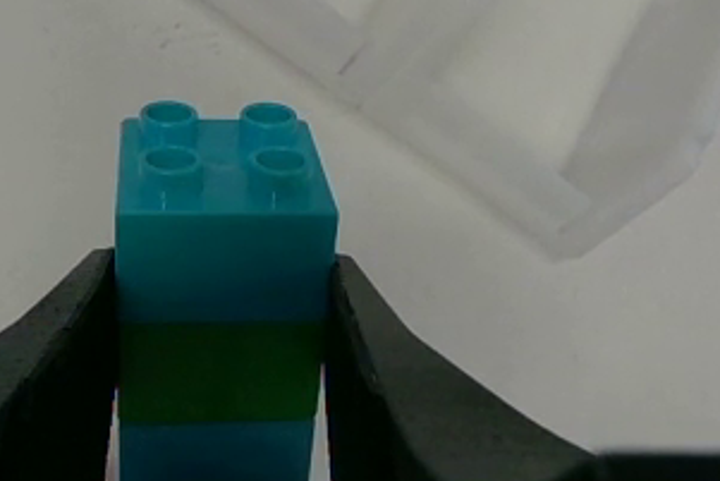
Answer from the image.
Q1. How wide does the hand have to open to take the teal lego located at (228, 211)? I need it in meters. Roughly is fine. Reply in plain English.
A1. The width across the teal lego located at (228, 211) works out to 0.03m.

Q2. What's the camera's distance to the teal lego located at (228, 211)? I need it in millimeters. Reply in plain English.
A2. Along the camera's viewing axis, the teal lego located at (228, 211) is 131mm out.

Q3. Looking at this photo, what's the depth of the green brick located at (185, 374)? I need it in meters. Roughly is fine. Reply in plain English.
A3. Seen from the camera, the green brick located at (185, 374) lies at a depth of 0.14m.

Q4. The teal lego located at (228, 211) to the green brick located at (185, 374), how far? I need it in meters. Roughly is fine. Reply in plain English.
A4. The 3D distance between the teal lego located at (228, 211) and the green brick located at (185, 374) comes to 0.03m.

